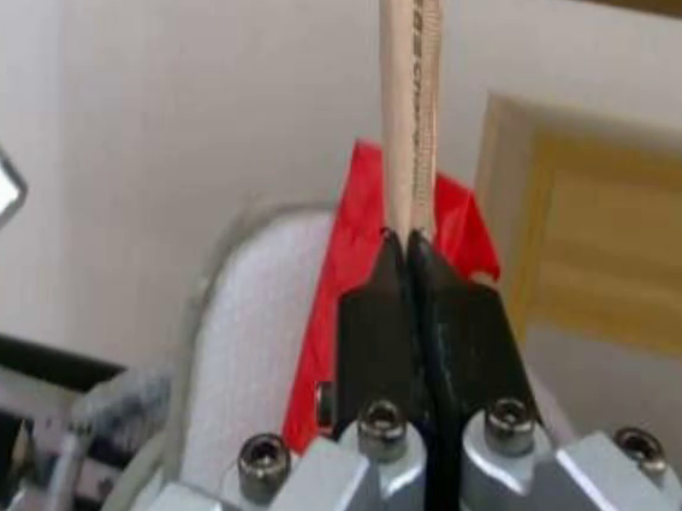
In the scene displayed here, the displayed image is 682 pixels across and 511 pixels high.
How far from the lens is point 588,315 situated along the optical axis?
1.142 ft

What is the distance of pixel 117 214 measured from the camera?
0.93 meters

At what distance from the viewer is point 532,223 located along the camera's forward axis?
347 millimetres

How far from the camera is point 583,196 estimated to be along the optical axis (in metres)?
0.34

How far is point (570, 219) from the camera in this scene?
1.122 feet

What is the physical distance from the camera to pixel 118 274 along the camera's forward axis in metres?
0.95

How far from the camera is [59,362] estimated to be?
3.183 ft

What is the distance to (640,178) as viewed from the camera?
330 millimetres

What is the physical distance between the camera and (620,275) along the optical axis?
1.114 ft
